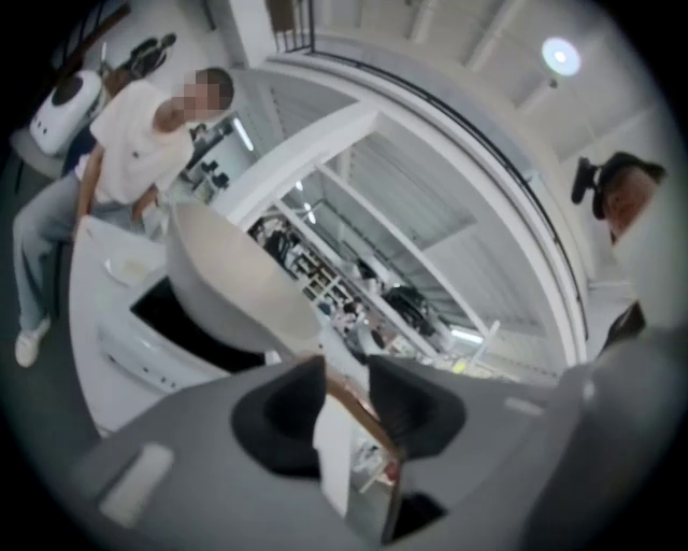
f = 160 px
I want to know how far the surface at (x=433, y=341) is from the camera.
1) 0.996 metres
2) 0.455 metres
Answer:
1) 0.996 metres
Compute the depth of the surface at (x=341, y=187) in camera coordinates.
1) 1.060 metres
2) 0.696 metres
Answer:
1) 1.060 metres
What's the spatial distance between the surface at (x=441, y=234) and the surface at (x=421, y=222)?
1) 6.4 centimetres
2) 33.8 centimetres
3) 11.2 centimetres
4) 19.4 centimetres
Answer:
2) 33.8 centimetres
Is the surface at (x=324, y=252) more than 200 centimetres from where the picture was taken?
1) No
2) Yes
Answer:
1) No
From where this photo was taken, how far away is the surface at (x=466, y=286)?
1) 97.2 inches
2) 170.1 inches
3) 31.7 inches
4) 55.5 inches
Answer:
1) 97.2 inches
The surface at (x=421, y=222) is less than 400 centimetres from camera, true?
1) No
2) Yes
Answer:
2) Yes
